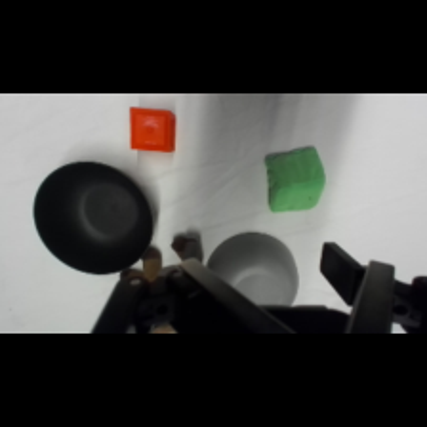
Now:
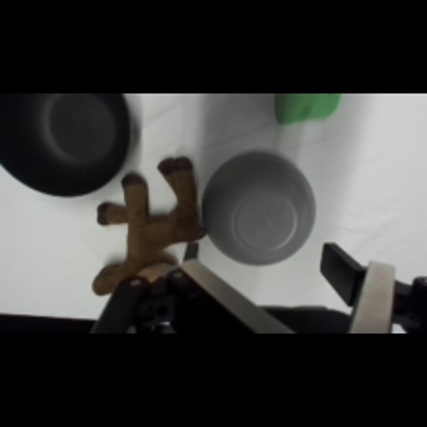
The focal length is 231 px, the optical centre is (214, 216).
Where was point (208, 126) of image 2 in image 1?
[213, 212]
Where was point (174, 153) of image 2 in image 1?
[184, 231]
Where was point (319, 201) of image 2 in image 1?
[302, 270]
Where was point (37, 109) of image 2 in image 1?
[75, 197]
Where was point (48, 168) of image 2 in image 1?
[82, 244]
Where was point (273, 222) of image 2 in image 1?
[263, 296]
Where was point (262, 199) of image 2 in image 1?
[254, 279]
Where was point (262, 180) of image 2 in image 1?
[255, 263]
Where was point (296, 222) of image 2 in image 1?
[281, 296]
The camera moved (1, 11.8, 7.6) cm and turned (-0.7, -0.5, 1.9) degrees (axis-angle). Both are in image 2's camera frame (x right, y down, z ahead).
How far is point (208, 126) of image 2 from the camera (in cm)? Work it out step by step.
Same point in image 1: (213, 212)
Lens distortion: small
Without the rotation = (213, 212) rotated by (0.7, 0.5, -1.9) degrees = (215, 209)
Shift in y = 209 − 126 = 83 px
Pixels from centre = 209 − 216 = -7 px
Depth = (focal length × move down − pixels from centre × move ahead) / shift = (231 × 11.8 − (-7) × 7.6) / 83 = (2725.8 − (-53.2)) / 83 = 2779 / 83 = 33.5 cm
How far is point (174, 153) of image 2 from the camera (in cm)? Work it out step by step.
Same point in image 1: (184, 231)
Lens distortion: small
Without the rotation = (184, 231) rotated by (0.7, 0.5, -1.9) degrees = (187, 229)
Shift in y = 229 − 153 = 76 px
Pixels from centre = 229 − 216 = 13 px
Depth = (focal length × move down − pixels from centre × move ahead) / shift = (231 × 11.8 − 13 × 7.6) / 76 = (2725.8 − 98.8) / 76 = 2627 / 76 = 34.6 cm
